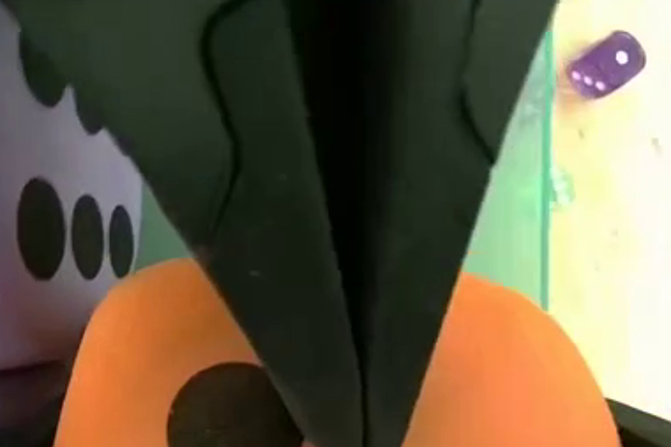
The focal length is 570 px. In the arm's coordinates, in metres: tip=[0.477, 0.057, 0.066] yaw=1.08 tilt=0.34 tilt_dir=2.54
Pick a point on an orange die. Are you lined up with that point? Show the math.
Orange die: pixel (226, 437)
Going straight down, the gripper lands at: (320, 398)
Gap right in the picture: about -0.017 m
Gap up in the picture: about 0.001 m
Picture right, in the arm's axes = (cos(yaw), sin(yaw)) = (cos(1.08), sin(1.08)) = (0.471, 0.882)
Picture up, in the arm's axes = (-sin(yaw), cos(yaw)) = (-0.882, 0.471)
Move = gap right * picture right + gap up * picture up = -0.017 * (0.471, 0.882) + 0.001 * (-0.882, 0.471) = (-0.009, -0.015) m
Target = tip + move = (0.477, 0.057) + (-0.009, -0.015) = (0.468, 0.042) m
Length of the move = sqrt((-0.009)^2 + (-0.015)^2) = 0.017 m
Lined up (within 0.02 m)? 0.017 < 0.02, so yes
